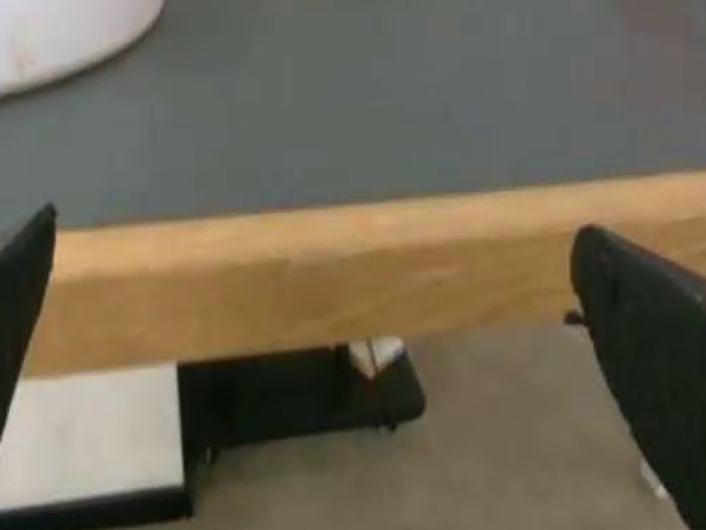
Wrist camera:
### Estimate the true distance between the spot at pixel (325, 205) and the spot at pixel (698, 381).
11.5 cm

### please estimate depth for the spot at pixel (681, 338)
10.5 cm.

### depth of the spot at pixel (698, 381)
Somewhere near 10.2 cm.

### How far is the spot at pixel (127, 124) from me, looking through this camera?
22.5 cm from the camera.

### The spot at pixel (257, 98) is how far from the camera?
That's 24.7 cm.

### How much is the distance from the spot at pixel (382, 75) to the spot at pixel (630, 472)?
It's about 118.8 cm.

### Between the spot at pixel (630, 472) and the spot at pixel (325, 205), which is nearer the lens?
The spot at pixel (325, 205).

